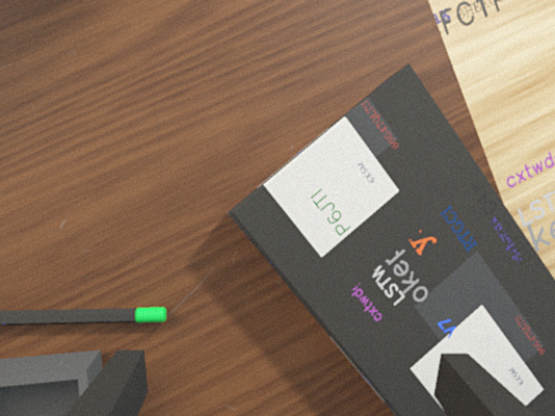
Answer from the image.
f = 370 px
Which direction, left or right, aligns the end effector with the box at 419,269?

Right.

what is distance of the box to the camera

Around 7.2 inches.

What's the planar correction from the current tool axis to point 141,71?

Left 2.6 inches, up 3.8 inches.

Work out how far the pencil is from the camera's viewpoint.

Around 7.0 inches.

